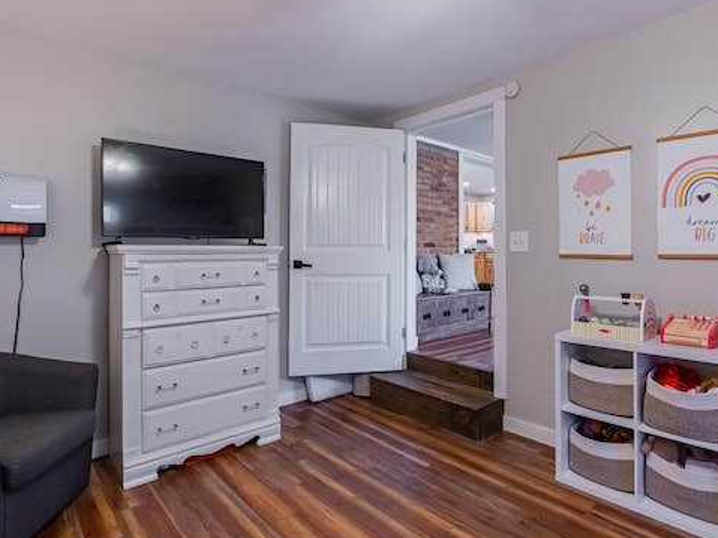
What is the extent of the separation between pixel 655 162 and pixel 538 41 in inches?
34.9

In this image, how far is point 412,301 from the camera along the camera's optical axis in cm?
360

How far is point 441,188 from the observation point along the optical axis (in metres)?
5.22

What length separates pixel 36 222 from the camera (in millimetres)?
2373

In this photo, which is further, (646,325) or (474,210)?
(474,210)

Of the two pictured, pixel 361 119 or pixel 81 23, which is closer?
pixel 81 23

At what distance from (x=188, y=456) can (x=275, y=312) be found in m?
0.89

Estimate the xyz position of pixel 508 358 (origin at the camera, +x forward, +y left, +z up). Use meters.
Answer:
(2.76, -0.96, -0.57)

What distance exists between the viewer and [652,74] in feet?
6.72

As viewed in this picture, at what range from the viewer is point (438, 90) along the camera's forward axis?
3.02 meters

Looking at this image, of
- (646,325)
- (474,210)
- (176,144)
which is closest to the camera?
(646,325)

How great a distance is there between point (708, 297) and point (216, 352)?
2525 mm

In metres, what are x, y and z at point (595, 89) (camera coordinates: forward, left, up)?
(2.27, -1.29, 0.98)

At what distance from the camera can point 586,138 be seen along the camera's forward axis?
2319mm

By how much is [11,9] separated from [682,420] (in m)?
3.50

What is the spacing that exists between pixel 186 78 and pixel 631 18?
258 cm

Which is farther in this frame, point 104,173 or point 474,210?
point 474,210

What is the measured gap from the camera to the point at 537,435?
2606 millimetres

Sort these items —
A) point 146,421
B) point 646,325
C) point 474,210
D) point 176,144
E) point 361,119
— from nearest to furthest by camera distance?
point 646,325
point 146,421
point 176,144
point 361,119
point 474,210

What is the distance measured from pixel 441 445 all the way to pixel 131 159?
2.39 metres

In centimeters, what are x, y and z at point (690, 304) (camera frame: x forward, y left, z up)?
(197, -158, -17)

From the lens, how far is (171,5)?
2.08 meters

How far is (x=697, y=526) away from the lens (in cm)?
168
